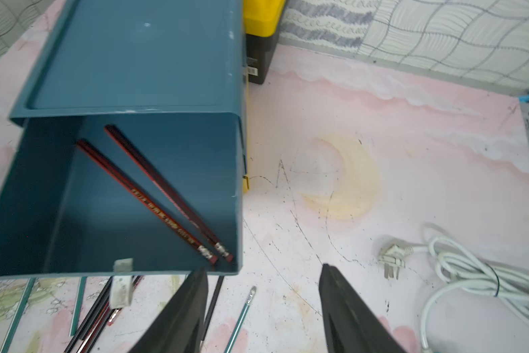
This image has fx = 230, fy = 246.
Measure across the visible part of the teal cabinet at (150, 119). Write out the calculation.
True span ≈ 19.2 cm
Edges: (12, 121), (245, 118)
Apparent span = sqrt((245 - 12)^2 + (121 - 118)^2) = 233 px
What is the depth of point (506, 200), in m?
0.386
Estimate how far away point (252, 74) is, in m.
0.450
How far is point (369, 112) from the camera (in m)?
0.456
